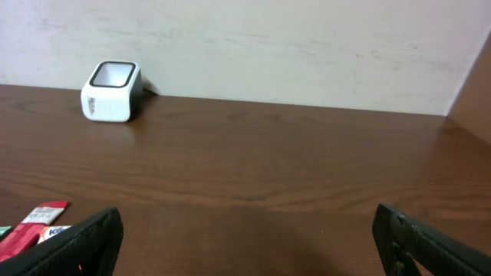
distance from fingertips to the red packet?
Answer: 279 millimetres
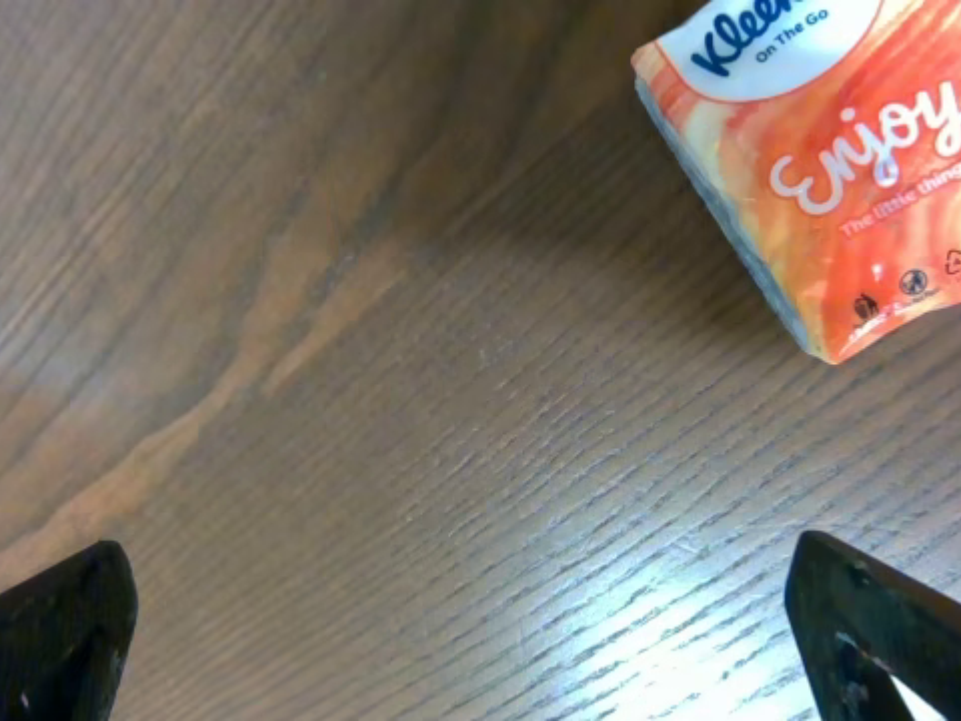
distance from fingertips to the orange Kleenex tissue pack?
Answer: 105 millimetres
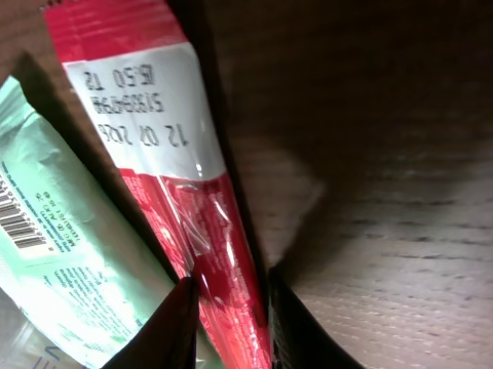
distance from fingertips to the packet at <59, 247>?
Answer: 50 millimetres
